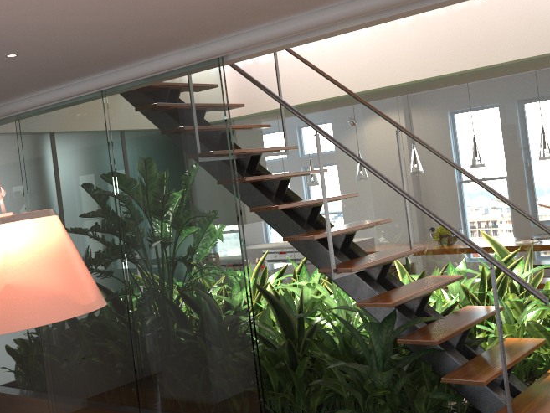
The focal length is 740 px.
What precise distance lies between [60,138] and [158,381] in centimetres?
158

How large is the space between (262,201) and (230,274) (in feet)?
2.04

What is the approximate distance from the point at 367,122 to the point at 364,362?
2.54 metres

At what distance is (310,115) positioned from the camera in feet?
20.8

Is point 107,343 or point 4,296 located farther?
point 107,343

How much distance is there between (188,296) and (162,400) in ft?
2.16

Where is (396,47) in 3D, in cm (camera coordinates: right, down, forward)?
(92, -121, 561)

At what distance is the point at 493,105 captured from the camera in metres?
5.35

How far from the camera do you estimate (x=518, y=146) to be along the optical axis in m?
5.27

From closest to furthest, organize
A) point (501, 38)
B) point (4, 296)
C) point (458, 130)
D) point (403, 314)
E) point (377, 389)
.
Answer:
point (4, 296) < point (377, 389) < point (403, 314) < point (501, 38) < point (458, 130)

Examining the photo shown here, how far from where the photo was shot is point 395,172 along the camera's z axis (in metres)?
5.89

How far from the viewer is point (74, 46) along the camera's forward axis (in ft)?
10.7

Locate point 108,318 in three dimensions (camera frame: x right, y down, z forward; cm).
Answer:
(-98, 66, 438)

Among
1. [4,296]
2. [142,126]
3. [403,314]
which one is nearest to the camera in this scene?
[4,296]

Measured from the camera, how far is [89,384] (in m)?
4.56

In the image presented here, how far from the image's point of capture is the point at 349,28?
3266mm

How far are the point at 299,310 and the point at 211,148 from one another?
1.27 metres

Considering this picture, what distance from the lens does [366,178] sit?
6.07 metres

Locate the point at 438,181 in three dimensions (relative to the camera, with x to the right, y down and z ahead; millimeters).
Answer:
(1239, -192, 5675)

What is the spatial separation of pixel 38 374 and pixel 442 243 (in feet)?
10.1

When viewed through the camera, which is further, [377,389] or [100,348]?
[100,348]

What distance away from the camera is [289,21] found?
323 centimetres

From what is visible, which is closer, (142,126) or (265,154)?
(142,126)
